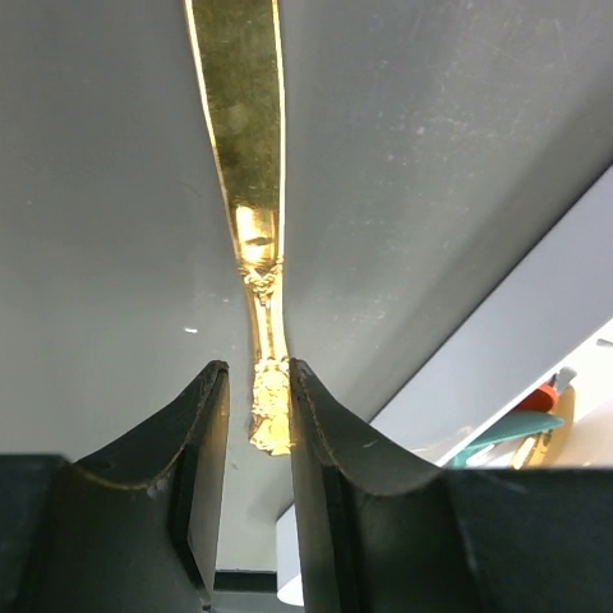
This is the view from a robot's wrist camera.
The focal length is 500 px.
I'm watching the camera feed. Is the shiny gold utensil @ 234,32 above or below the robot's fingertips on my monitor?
above
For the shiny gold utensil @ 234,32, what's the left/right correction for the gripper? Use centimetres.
0.5 centimeters left
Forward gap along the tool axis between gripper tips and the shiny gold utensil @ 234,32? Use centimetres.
3.4 centimeters
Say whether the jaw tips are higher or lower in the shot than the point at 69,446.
higher
